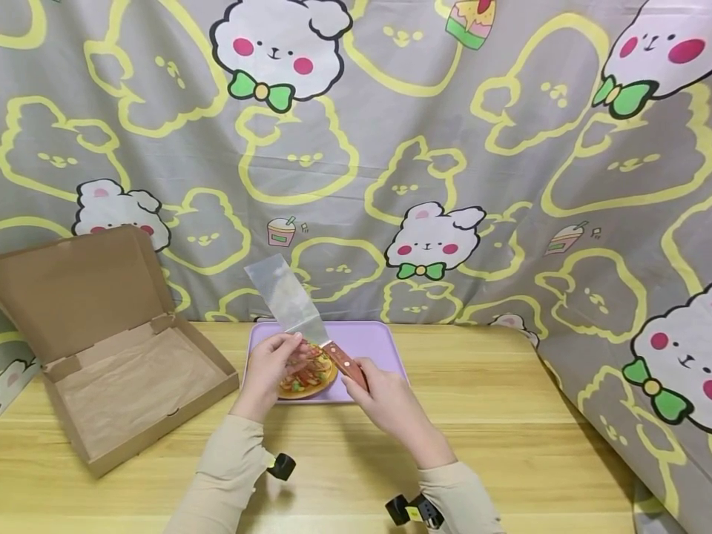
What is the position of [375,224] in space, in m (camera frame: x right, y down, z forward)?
(0.036, -0.091, 0.673)

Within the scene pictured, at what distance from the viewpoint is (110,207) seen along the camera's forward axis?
1.924 feet

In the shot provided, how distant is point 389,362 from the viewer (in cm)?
68.4

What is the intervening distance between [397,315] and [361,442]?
1.102ft

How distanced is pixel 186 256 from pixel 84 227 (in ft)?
0.634

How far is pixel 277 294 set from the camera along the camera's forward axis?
1.809 ft

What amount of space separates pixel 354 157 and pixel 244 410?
46.4cm

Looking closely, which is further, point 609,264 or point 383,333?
point 383,333

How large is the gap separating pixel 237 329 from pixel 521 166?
25.64 inches

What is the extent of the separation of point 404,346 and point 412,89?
1.771 feet

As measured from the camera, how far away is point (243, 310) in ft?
2.410

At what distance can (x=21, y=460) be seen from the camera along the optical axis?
0.442 meters

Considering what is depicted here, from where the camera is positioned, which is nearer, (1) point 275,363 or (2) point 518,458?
(1) point 275,363

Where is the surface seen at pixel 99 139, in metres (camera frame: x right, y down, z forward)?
(-0.419, -0.231, 0.516)

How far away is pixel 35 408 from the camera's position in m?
0.513

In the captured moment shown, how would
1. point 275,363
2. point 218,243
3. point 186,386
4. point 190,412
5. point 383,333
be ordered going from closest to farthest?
point 275,363, point 190,412, point 186,386, point 218,243, point 383,333

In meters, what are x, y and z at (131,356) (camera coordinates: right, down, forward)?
(-0.438, 0.194, 0.623)

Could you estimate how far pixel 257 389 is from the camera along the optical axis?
447 millimetres

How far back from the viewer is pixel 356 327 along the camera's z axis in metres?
0.782

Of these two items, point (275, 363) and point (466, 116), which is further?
point (466, 116)

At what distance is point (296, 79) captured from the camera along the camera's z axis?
52.9 cm

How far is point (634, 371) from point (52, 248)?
90.8cm

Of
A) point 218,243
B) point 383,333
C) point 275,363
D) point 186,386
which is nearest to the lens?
point 275,363
